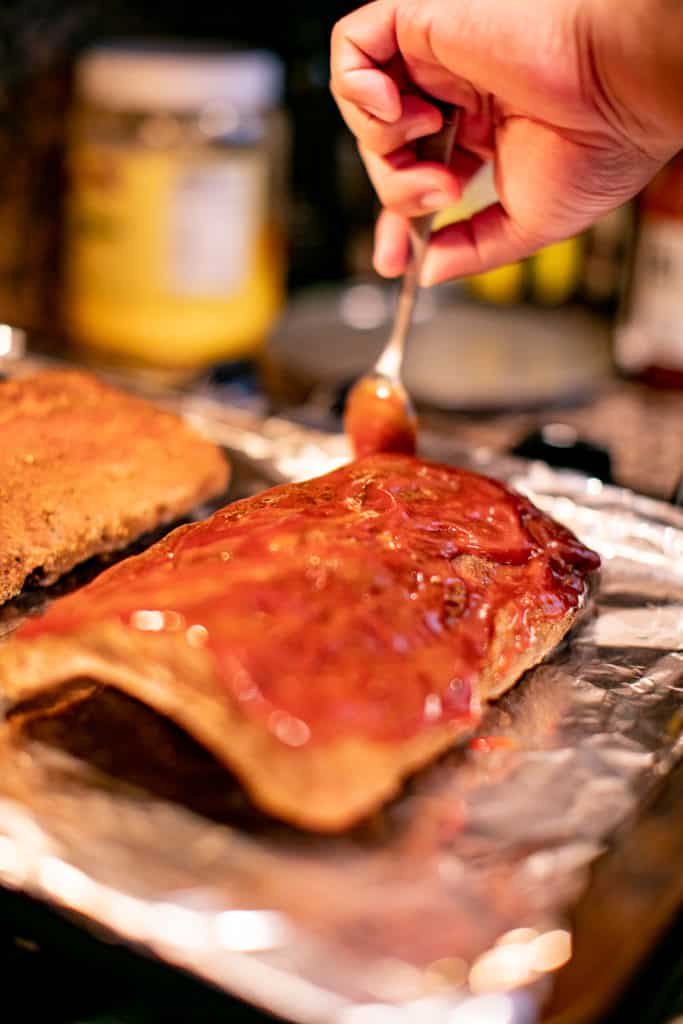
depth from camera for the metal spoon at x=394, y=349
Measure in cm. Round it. ~61 centimetres
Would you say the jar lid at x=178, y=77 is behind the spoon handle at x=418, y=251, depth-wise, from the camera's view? Yes
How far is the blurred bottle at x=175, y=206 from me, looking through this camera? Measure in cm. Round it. ~80 centimetres
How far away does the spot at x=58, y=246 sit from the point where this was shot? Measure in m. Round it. ~0.89 metres
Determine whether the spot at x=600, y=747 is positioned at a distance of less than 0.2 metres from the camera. No
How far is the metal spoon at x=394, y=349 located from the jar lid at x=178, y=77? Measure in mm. ~242 millimetres
